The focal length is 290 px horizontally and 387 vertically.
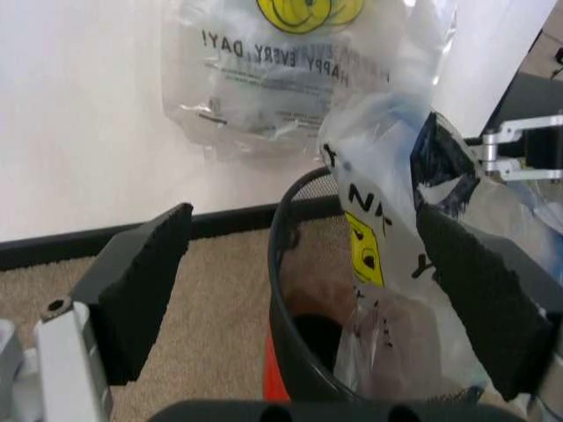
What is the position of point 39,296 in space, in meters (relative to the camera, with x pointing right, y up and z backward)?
(-0.419, -0.108, -0.488)

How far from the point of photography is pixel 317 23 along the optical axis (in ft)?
1.24

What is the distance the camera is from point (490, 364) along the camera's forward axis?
0.09m

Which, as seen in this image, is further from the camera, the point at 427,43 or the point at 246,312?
the point at 246,312

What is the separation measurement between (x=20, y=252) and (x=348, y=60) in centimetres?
59.8

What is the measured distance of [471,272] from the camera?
0.307 ft

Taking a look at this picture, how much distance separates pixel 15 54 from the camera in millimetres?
340

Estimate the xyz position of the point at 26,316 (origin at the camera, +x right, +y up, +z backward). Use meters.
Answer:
(-0.422, -0.128, -0.468)

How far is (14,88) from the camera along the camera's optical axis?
35.9 cm

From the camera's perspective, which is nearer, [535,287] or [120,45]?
[535,287]

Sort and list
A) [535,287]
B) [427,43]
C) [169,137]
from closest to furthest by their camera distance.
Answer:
[535,287]
[427,43]
[169,137]

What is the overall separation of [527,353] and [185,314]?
1.677 feet

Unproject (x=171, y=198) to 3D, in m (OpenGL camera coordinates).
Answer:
(-0.203, 0.021, -0.527)

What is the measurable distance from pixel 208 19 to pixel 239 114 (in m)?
0.10

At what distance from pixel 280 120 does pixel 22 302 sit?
1.612 ft

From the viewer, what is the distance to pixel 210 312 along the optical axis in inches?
20.58

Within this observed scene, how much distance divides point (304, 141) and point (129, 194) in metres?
0.31

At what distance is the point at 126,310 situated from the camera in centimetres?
8.2

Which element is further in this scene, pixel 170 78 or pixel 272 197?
pixel 272 197

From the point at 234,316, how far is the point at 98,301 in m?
0.47

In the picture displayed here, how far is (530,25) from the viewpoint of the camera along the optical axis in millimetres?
550

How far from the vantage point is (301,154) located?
0.47m

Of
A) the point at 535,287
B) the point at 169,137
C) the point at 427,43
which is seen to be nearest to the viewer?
the point at 535,287
